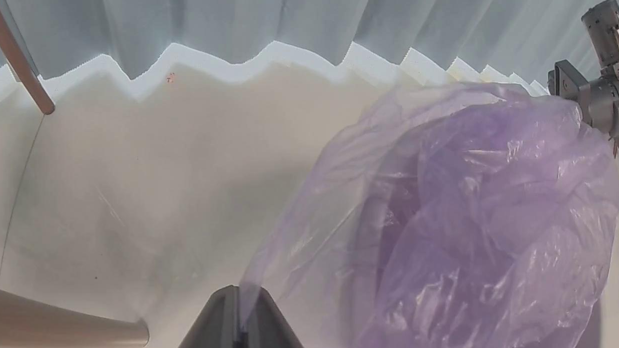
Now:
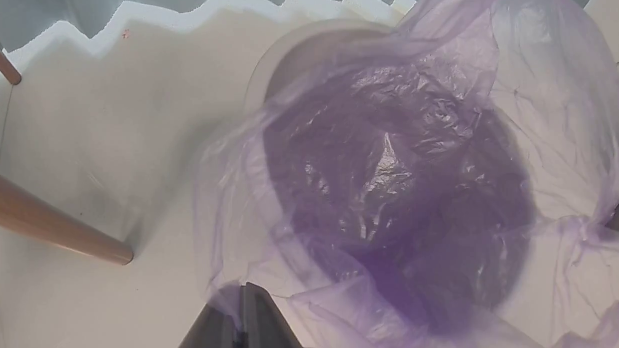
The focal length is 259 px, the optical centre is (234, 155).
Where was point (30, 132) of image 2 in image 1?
[55, 169]
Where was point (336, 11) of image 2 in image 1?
[393, 74]
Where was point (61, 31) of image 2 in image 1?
[102, 66]
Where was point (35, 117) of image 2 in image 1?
[62, 154]
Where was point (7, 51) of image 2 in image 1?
[42, 78]
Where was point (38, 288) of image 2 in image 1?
[38, 344]
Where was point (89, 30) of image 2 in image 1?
[132, 69]
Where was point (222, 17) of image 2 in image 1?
[274, 71]
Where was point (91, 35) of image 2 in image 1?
[133, 75]
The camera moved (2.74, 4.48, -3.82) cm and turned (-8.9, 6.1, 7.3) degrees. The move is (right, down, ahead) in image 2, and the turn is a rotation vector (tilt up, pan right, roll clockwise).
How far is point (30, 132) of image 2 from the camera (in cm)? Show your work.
Match in image 1: (55, 169)
Lens distortion: too large to triangulate
Estimated depth: about 35.6 cm
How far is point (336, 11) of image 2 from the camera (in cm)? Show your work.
Match in image 1: (393, 74)
Lens distortion: too large to triangulate
Estimated depth: about 58.8 cm
